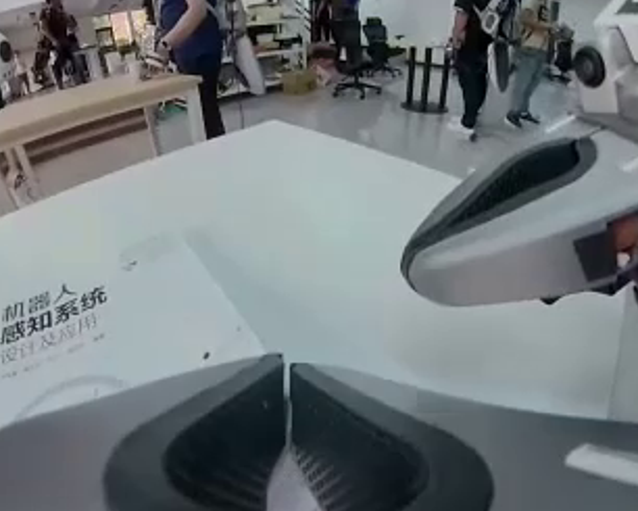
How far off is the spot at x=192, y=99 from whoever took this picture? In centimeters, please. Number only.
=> 125.5
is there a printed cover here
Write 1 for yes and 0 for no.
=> 1
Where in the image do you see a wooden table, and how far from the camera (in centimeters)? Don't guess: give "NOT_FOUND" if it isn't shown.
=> x=88, y=107, 95.5 centimeters
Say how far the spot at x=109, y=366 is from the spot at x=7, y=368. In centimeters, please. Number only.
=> 8.9
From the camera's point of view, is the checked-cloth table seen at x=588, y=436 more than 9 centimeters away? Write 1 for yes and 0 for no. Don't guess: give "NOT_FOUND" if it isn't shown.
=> NOT_FOUND
